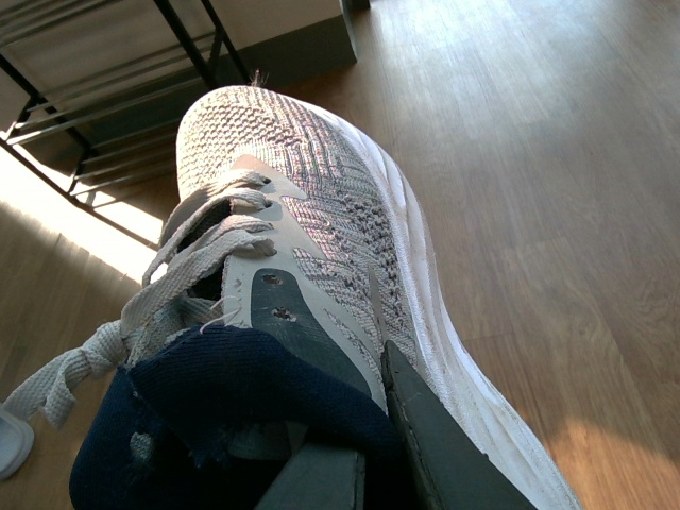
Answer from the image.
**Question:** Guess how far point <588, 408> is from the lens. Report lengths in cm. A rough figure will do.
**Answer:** 50

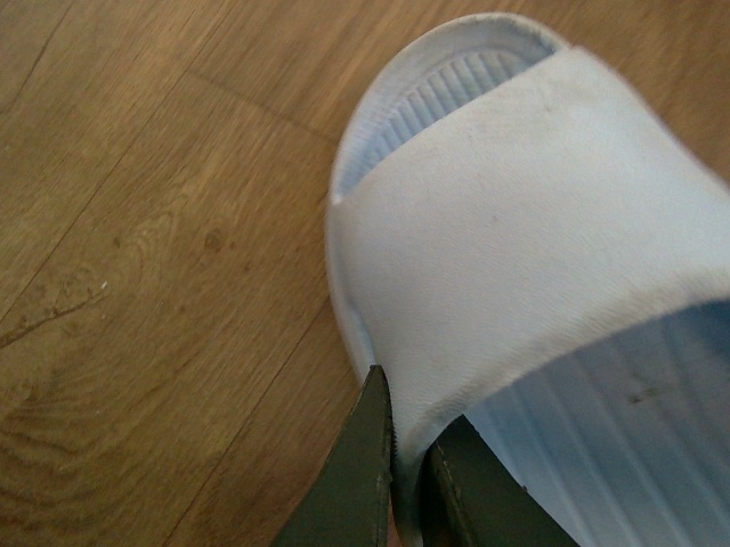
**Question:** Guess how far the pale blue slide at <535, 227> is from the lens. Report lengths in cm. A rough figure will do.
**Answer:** 7

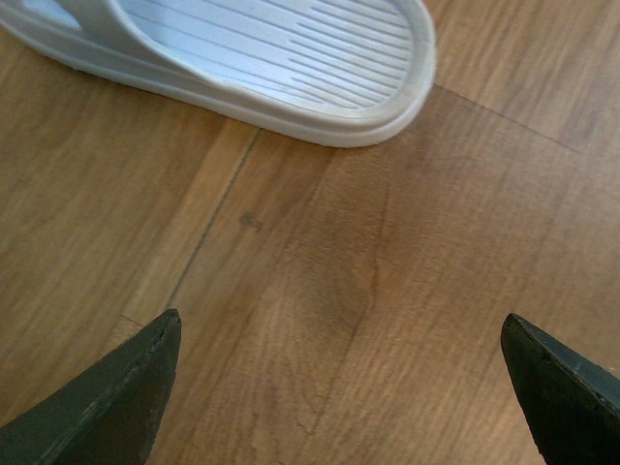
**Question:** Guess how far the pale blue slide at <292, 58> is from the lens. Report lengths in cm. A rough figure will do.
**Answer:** 19

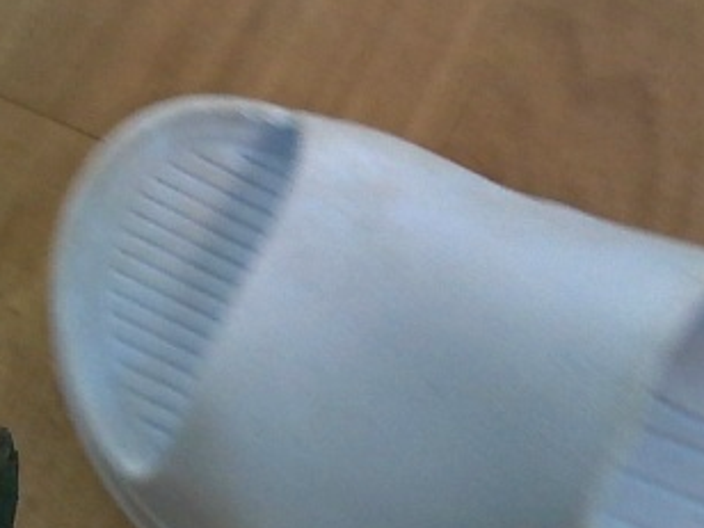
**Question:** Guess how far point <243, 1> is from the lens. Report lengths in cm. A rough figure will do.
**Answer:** 26

